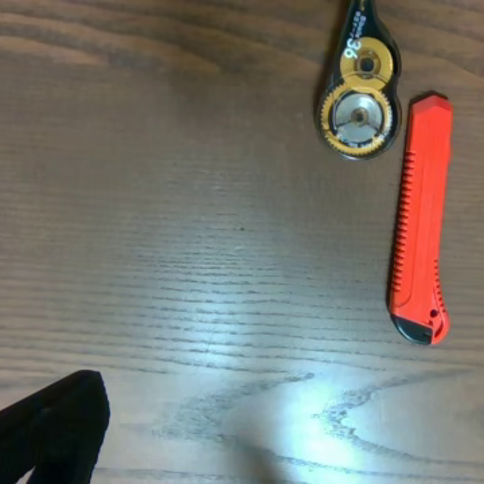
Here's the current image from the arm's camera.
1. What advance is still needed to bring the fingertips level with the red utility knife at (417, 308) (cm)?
about 15.0 cm
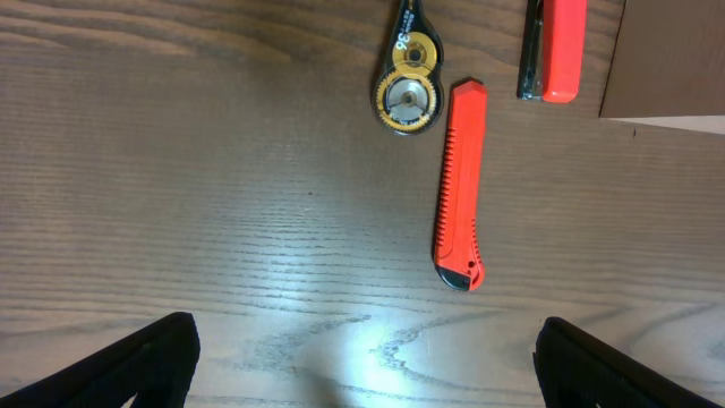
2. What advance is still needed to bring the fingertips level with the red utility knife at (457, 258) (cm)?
about 15.1 cm
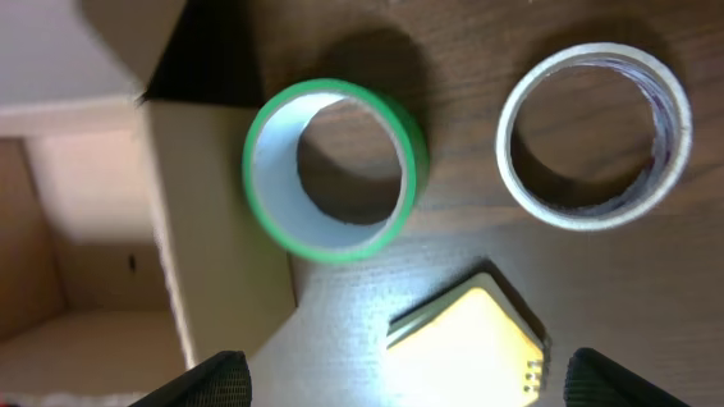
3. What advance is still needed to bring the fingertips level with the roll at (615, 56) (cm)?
about 13.9 cm
